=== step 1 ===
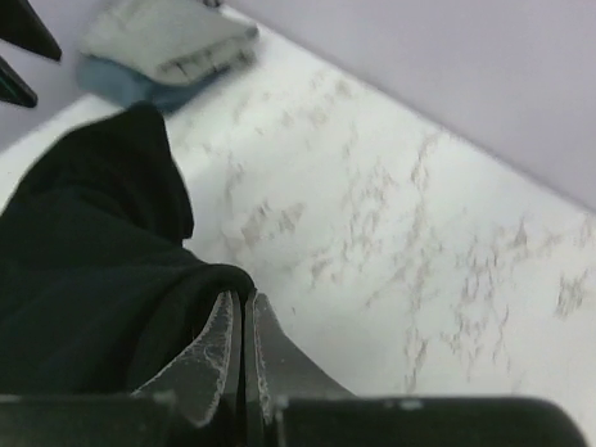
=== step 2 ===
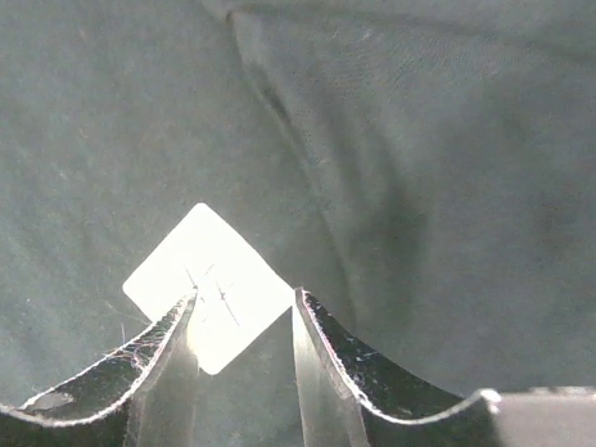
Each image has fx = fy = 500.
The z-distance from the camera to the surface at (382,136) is 17.2 cm.
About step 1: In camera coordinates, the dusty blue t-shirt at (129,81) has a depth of 72.0 cm.
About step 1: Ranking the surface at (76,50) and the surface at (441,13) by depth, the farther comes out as the surface at (76,50).
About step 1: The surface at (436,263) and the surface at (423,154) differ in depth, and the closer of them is the surface at (436,263).
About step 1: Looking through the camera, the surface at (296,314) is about 57.4 cm away.
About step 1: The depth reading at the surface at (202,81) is 78.4 cm.
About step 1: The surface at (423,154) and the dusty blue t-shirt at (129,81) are 43.0 cm apart.
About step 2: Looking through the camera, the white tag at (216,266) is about 18.8 cm away.
